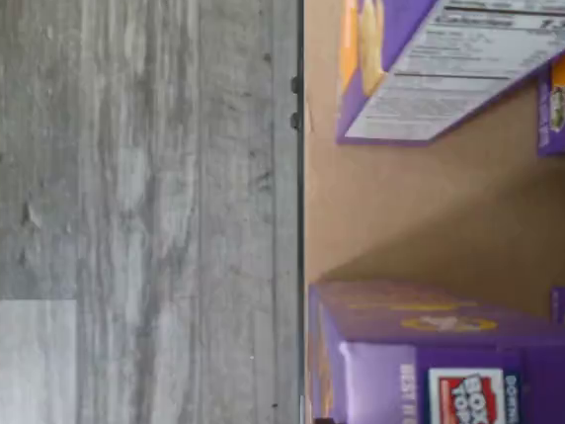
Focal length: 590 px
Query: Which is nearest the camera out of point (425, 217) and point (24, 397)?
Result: point (425, 217)
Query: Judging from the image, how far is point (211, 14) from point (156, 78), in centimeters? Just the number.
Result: 5.5
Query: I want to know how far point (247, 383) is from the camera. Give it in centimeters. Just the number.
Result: 37.3
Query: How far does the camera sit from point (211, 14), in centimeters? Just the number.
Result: 38.5
